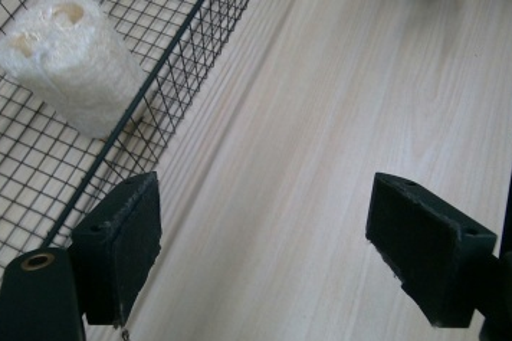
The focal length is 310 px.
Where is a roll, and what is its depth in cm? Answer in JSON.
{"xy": [65, 68], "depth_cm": 15.5}
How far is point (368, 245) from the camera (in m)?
0.21
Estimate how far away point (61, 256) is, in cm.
6.4
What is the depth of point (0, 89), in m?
0.24
